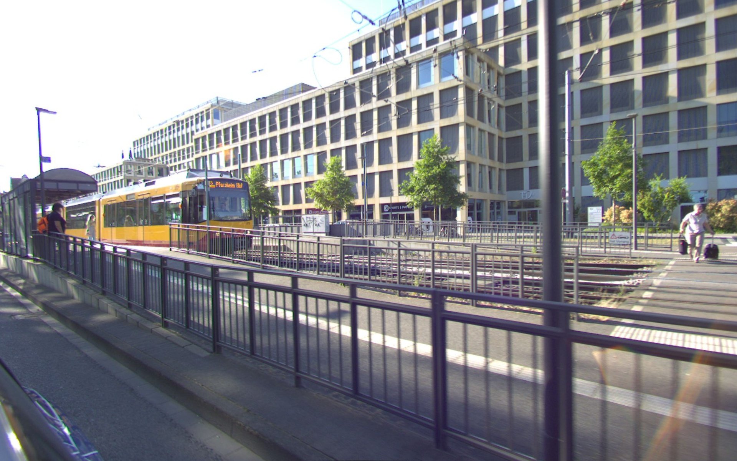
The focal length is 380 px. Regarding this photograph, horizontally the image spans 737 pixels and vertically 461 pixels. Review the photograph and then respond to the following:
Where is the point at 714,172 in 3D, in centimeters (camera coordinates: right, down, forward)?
(3140, -488, 3414)

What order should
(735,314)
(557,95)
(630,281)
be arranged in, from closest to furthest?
(557,95)
(735,314)
(630,281)

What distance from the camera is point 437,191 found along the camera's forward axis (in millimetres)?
31551

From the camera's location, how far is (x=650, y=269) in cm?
1038

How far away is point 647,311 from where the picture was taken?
5.40m

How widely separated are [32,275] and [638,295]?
15113 mm

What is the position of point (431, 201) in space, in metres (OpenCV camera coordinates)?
(6.15, -2.44, 34.14)

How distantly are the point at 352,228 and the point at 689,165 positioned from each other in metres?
35.3

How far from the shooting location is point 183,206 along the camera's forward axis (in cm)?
1538

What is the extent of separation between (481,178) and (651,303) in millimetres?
38432

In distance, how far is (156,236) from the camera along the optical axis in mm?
17260

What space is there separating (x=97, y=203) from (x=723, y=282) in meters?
28.5

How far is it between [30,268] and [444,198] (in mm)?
28562

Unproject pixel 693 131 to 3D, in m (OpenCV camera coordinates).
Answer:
(30.41, -8.71, 35.19)

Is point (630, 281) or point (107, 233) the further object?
point (107, 233)

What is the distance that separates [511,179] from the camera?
1818 inches

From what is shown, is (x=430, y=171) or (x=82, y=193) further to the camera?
(x=430, y=171)

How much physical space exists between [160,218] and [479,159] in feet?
107

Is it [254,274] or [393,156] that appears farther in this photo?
[393,156]

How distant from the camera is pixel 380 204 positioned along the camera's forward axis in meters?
45.3

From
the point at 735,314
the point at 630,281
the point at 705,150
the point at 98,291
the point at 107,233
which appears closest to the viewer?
the point at 735,314

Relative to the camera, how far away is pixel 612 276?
9.82 metres

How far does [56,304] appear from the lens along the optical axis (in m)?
7.71
